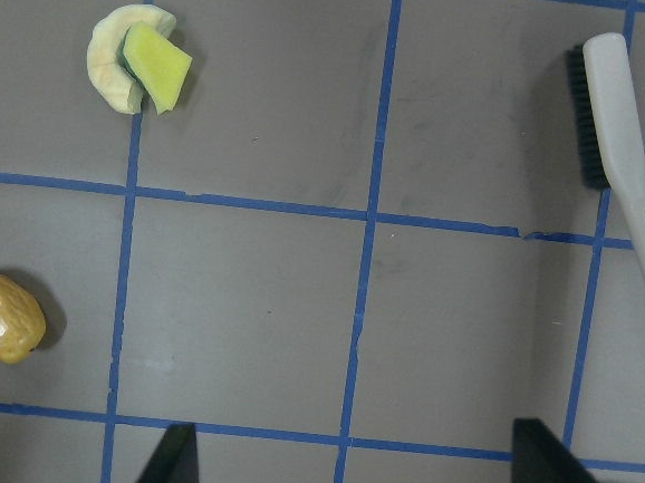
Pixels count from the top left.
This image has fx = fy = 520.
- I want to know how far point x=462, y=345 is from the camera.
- 543 millimetres.
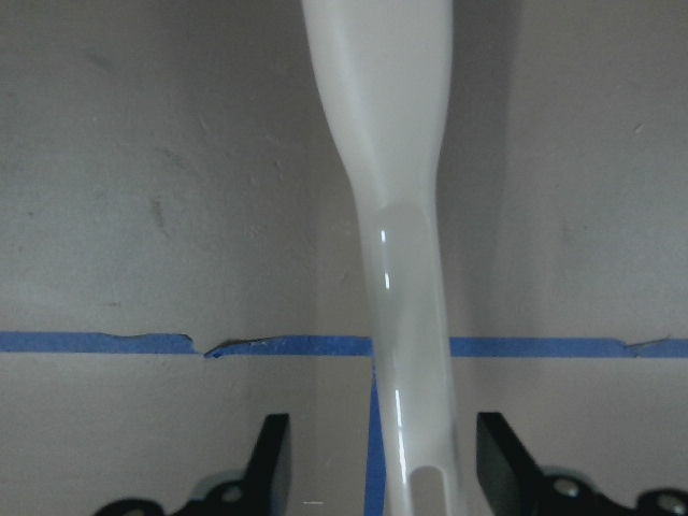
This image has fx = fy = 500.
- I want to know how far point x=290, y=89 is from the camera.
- 182 millimetres.
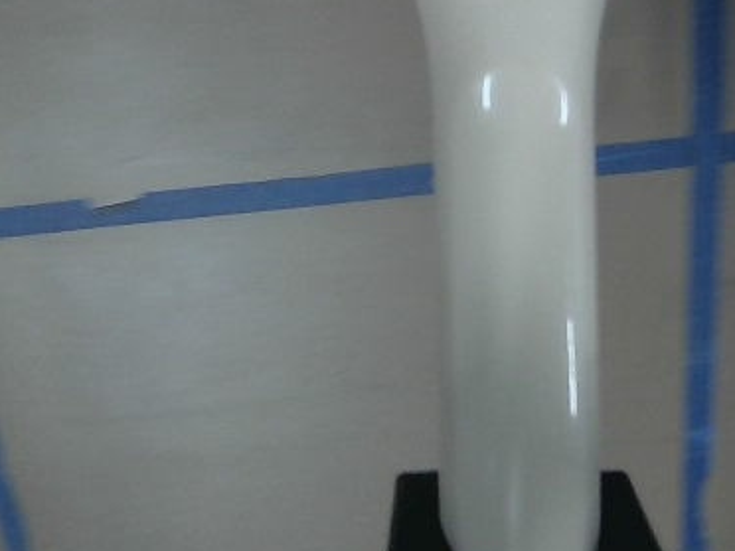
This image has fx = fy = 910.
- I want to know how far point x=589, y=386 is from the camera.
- 136 millimetres.
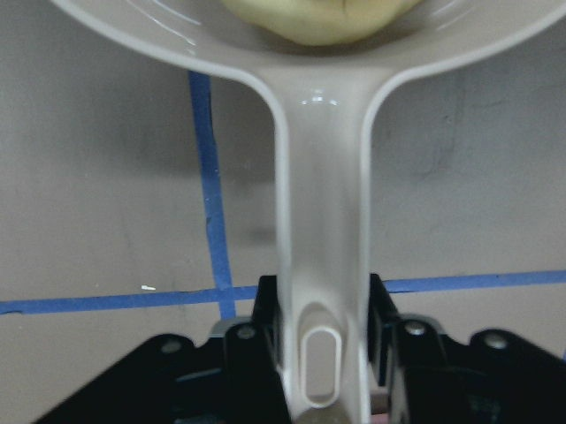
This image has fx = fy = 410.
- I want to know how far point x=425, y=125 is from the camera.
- 209 millimetres.
